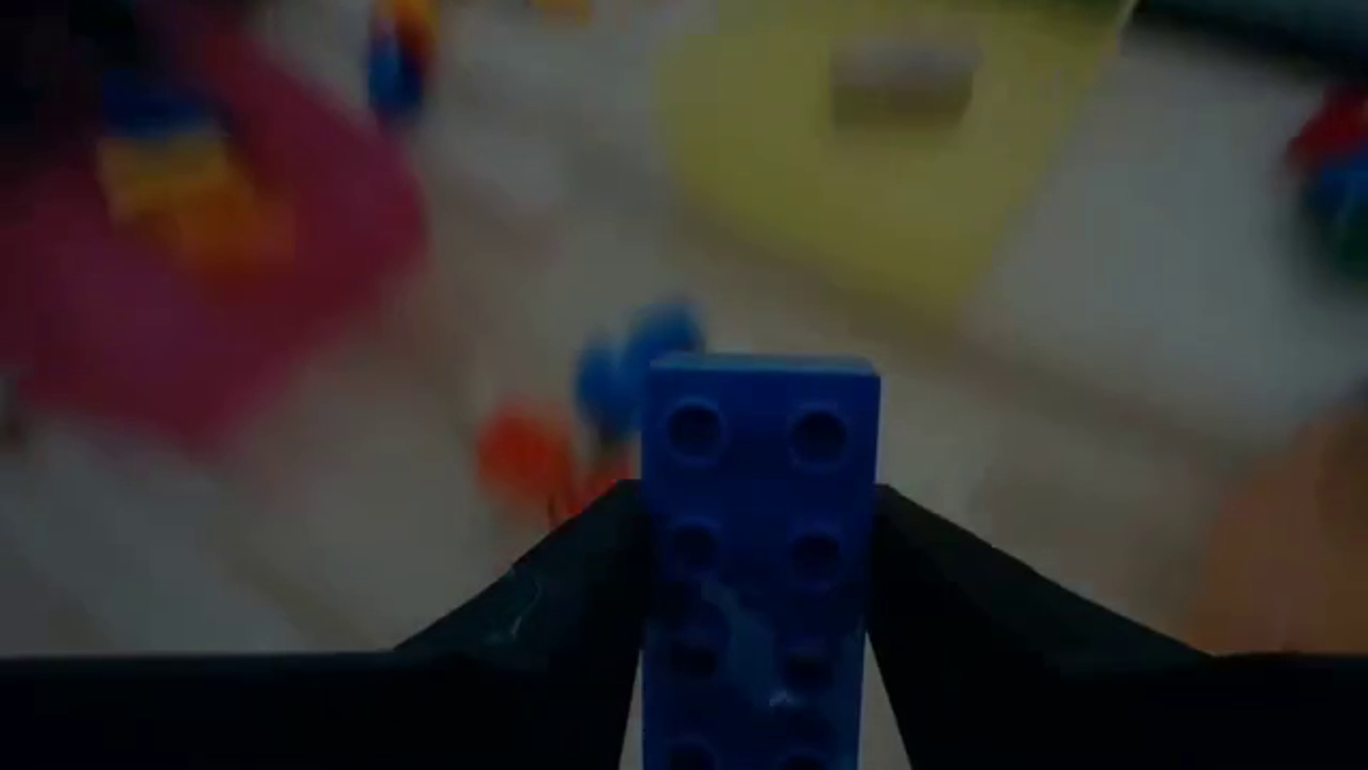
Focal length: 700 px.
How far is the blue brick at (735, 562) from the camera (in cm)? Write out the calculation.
Real span ≈ 2.9 cm
Edge pixels: (655, 562), (866, 562)
Span in the image = 866 − 655 = 211 px
Depth = focal length × real span / span in the image = 700 × 2.9 / 211 = 9.6 cm
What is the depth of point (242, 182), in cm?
39.8
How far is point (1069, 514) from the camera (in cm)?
29.6
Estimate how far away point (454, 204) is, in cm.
39.6
